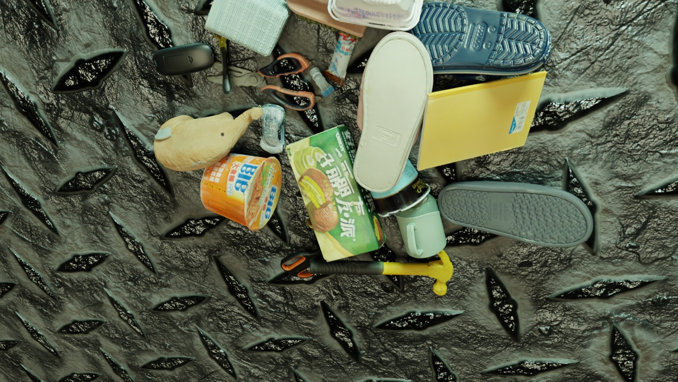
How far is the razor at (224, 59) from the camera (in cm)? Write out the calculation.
Edges: (220, 35), (229, 93)
Real size parallel to the image plane ≈ 10.6 cm
Size in the image = √((229 − 220)² + (93 − 35)²) = 59 px
Focal length ≈ 490 px
Depth = focal length × real size / size in the image = 490 × 10.6 / 59 = 88.0 cm
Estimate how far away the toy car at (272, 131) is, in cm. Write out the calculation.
Edges: (273, 104), (272, 153)
Real size parallel to the image plane ≈ 9.6 cm
Size in the image = √((273 − 272)² + (153 − 104)²) = 49 px
Depth = focal length × real size / size in the image = 490 × 9.6 / 49 = 96.0 cm
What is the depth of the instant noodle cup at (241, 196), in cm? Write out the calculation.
Edges: (200, 190), (280, 190)
Real size parallel to the image plane ≈ 16.0 cm
Size in the image = 280 − 200 = 80 px
Depth = focal length × real size / size in the image = 490 × 16.0 / 80 = 98.0 cm
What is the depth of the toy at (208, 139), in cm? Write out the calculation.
Edges: (160, 128), (262, 116)
Real size parallel to the image plane ≈ 19.3 cm
Size in the image = √((262 − 160)² + (128 − 116)²) = 103 px
Depth = focal length × real size / size in the image = 490 × 19.3 / 103 = 91.8 cm
